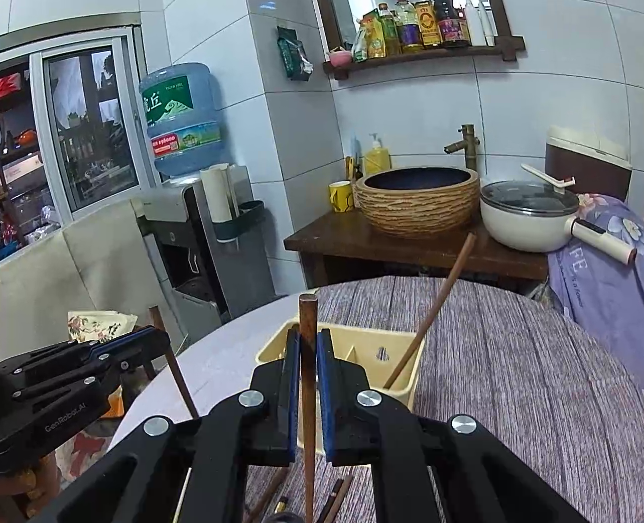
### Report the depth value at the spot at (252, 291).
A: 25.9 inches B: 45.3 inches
B

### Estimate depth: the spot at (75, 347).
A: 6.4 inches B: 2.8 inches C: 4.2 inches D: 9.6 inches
A

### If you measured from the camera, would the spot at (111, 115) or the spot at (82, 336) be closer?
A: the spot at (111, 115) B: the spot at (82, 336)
B

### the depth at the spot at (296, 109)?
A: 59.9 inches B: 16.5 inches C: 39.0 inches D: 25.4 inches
C

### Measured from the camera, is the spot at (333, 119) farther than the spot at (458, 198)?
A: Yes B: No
A

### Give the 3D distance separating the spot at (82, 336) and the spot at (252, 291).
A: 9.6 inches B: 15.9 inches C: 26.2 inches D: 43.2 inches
C

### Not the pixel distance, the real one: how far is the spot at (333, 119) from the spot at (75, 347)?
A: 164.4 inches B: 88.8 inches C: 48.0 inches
C

